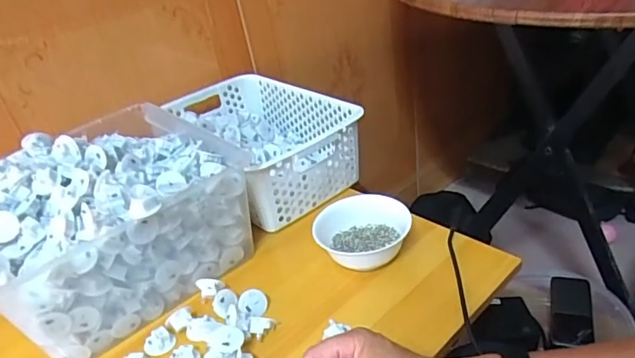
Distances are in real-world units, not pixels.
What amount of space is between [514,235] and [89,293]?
3.255 feet

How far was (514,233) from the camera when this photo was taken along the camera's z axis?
122.8cm

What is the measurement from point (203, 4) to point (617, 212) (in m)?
1.059

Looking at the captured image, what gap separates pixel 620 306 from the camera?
68.8 centimetres

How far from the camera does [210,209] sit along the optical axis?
595mm

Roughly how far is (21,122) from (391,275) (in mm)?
536

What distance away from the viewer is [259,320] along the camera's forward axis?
536mm

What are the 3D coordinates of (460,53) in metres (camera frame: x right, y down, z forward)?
(0.341, -0.289, 1.219)

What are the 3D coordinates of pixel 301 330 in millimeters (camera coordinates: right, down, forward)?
(-17, 166, 551)

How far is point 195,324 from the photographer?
1.834 ft

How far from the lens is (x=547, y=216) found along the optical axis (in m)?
1.302

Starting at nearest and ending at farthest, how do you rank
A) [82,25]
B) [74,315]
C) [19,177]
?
[74,315]
[19,177]
[82,25]

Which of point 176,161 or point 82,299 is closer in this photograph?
point 82,299

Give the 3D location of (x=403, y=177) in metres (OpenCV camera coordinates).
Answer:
(0.228, 0.001, 1.337)

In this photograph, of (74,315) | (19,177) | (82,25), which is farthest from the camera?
(82,25)

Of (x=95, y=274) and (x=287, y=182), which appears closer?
(x=95, y=274)

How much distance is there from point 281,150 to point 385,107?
514 mm

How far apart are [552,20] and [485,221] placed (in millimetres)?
674

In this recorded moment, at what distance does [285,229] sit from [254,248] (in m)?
0.048

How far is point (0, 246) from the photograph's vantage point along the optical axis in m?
0.554

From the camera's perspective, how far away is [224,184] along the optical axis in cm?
58.6

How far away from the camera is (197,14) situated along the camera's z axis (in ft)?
2.750

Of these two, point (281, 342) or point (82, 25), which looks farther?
point (82, 25)
